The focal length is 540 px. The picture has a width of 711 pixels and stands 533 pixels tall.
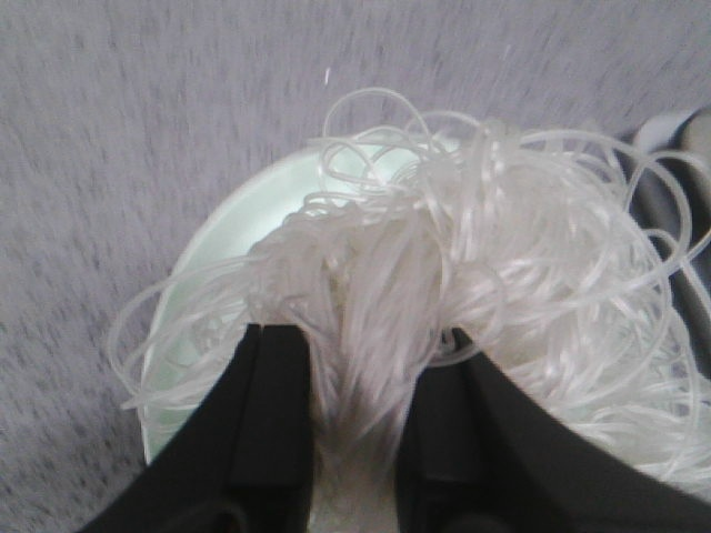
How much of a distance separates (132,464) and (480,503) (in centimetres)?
14.2

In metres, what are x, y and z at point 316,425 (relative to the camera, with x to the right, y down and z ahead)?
(-0.008, 0.034, 0.102)

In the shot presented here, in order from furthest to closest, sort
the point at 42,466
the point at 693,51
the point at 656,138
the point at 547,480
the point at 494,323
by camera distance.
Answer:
the point at 693,51
the point at 656,138
the point at 42,466
the point at 494,323
the point at 547,480

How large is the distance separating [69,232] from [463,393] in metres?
0.175

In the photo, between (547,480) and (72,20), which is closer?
(547,480)

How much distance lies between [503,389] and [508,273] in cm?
3.9

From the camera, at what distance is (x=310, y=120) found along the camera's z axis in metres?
0.244

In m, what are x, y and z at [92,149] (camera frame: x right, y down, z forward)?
(-0.107, -0.038, 0.223)

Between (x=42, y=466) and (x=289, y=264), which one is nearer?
(x=289, y=264)

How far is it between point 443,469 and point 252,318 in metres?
0.066

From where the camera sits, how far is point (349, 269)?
11.7 cm

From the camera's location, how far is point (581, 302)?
0.407 feet

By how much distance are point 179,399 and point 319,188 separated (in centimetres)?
9.6

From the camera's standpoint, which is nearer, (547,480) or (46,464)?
(547,480)

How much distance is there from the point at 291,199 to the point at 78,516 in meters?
0.127

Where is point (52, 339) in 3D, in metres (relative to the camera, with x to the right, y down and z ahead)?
(-0.106, 0.034, 0.192)

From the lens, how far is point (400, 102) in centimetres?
25.5

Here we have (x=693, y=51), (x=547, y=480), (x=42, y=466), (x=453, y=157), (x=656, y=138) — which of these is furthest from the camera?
(x=693, y=51)

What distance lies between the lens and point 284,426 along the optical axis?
8.2cm

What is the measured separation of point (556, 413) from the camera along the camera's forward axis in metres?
0.124

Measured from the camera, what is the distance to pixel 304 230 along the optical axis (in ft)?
0.426

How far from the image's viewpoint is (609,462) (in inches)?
2.79

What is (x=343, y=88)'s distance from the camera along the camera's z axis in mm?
253
